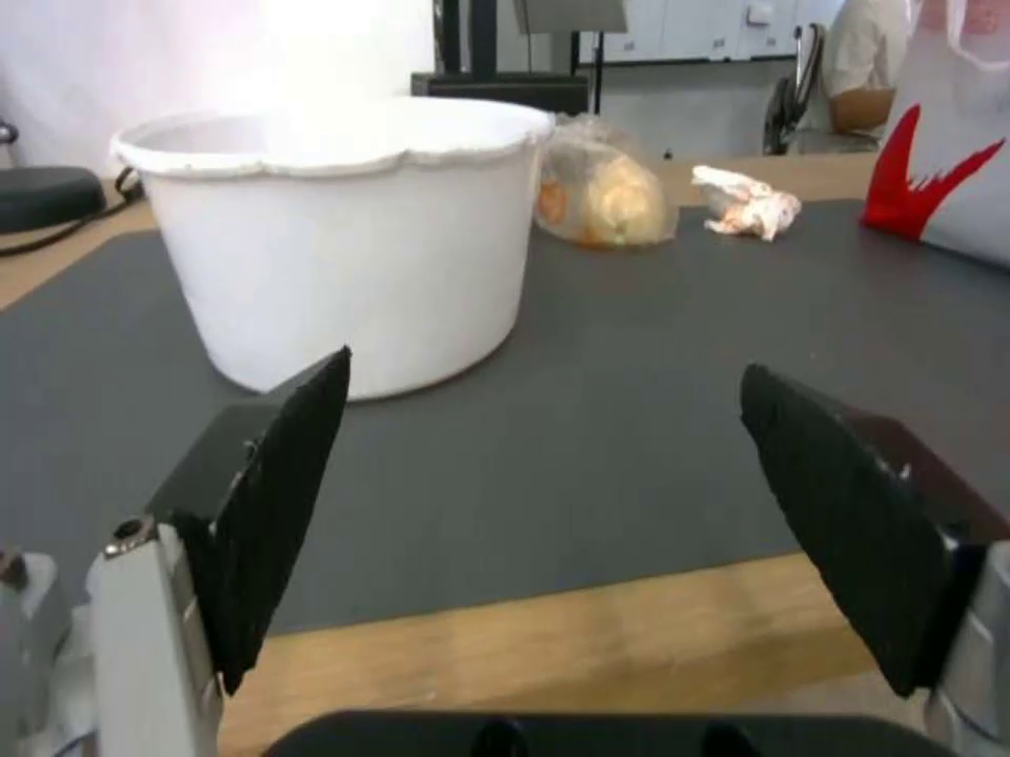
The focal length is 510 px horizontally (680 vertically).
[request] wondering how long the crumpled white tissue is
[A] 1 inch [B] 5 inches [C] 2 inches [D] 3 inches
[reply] [D]
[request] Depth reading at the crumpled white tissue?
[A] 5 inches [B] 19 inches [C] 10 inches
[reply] [B]
